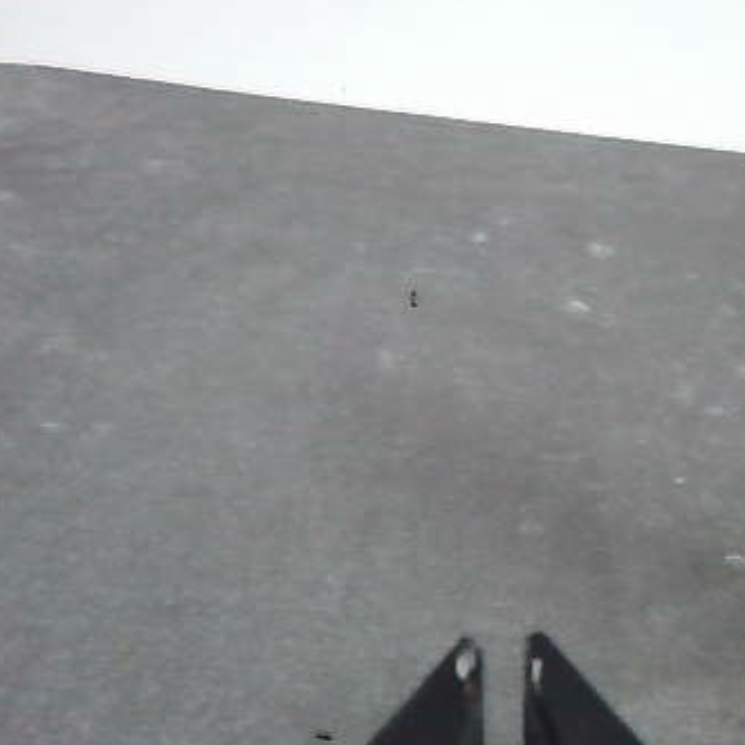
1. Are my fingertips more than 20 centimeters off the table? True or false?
False.
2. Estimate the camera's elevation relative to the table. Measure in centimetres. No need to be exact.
21 centimeters.
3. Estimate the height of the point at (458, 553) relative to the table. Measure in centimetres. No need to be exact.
0 centimeters.
